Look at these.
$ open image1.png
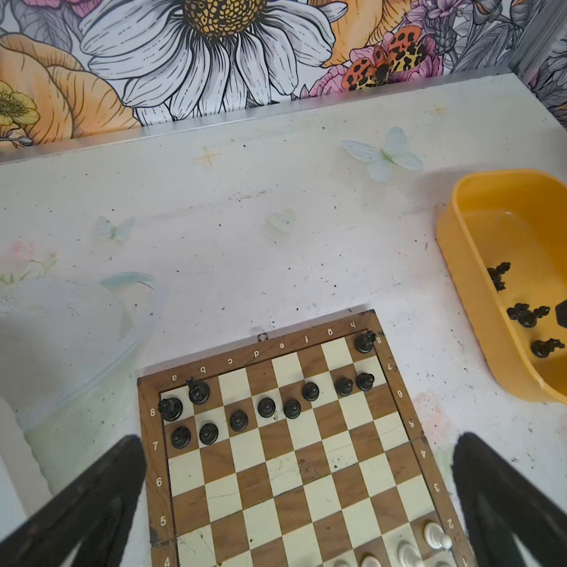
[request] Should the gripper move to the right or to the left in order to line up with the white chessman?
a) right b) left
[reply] a
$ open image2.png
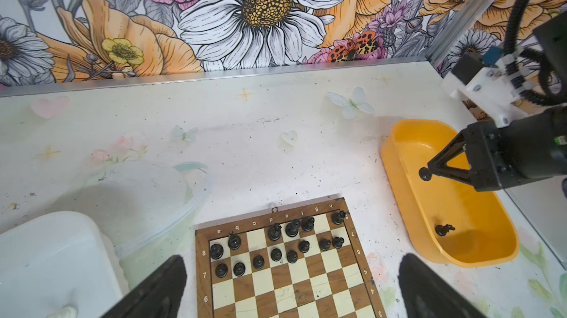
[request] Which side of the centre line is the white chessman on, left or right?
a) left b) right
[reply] a
